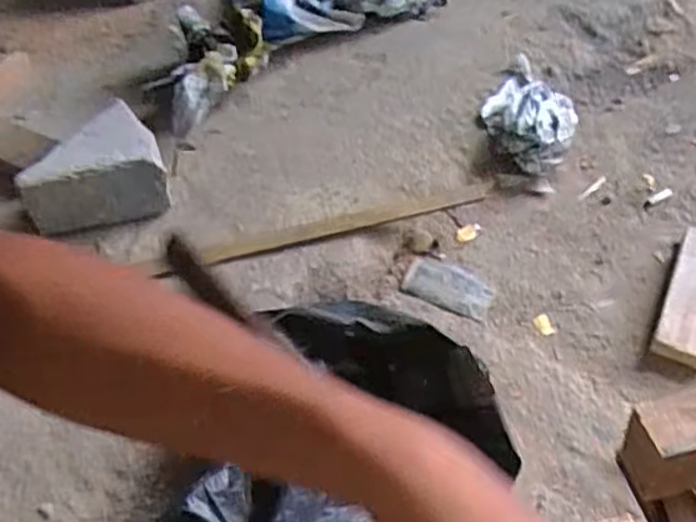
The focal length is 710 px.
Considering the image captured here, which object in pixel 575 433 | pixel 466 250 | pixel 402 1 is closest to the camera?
pixel 575 433

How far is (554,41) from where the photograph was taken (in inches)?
36.21

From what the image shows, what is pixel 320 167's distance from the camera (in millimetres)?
767

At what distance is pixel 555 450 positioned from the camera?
1.908 feet

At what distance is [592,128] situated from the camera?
33.08 inches

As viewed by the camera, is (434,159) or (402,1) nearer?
(434,159)

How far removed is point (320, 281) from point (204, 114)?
0.25 m

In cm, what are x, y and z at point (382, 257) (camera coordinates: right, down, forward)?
(3.5, -0.3, 70.8)

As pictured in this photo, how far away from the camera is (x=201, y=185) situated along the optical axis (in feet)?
2.51

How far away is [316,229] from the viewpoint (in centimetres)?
70.0

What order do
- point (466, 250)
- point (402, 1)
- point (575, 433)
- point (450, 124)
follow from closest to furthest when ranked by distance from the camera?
point (575, 433)
point (466, 250)
point (450, 124)
point (402, 1)

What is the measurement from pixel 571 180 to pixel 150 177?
1.477 ft

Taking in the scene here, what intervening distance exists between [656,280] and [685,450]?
372 mm

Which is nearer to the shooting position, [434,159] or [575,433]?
[575,433]

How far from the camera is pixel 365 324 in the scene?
0.56 m

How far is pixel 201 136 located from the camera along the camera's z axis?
810 millimetres

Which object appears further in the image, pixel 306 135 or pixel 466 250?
pixel 306 135

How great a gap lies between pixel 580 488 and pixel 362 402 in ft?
1.14

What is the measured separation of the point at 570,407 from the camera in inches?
23.81

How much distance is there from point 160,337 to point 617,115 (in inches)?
28.50

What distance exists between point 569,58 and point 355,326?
55.2cm

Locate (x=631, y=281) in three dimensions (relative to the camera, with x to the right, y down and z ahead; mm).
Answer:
(282, 20, 691)

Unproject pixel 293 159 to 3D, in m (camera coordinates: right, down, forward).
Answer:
(-0.060, -0.111, 0.781)
